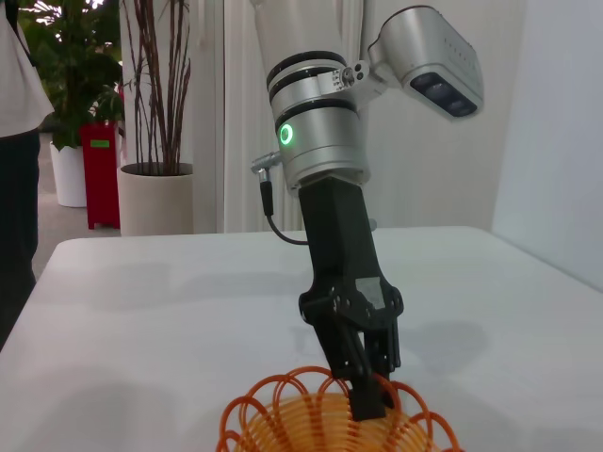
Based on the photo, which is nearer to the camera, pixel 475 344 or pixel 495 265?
pixel 475 344

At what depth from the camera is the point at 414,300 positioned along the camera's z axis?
0.589 m

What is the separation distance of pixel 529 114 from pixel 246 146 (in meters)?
1.035

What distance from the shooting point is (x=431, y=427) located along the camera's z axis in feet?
1.038

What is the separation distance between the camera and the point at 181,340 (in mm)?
489

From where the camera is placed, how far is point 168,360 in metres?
0.456

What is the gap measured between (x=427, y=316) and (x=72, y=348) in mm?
318

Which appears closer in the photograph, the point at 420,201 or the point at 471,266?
the point at 471,266

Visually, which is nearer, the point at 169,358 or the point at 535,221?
the point at 169,358

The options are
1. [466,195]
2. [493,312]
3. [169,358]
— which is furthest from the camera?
[466,195]

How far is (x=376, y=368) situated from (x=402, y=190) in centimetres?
96.1

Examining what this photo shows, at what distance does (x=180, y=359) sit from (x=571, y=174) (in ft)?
1.651

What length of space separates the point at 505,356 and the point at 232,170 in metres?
1.324

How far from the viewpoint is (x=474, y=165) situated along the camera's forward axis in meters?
0.953

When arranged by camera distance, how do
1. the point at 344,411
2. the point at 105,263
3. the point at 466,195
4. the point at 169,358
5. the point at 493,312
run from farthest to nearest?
the point at 466,195 > the point at 105,263 > the point at 493,312 > the point at 169,358 > the point at 344,411

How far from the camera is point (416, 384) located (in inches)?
16.98

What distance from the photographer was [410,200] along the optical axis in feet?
4.064

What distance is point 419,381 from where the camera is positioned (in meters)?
0.436

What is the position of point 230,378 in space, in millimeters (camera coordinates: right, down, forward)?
(-58, 114, 432)

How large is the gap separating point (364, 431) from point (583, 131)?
491mm

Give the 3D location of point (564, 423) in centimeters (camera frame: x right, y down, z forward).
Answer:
(17.5, 13.3, 39.1)

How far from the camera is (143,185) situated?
2218mm

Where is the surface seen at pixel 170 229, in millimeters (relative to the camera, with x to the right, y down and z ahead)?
(-551, 8, 2289)
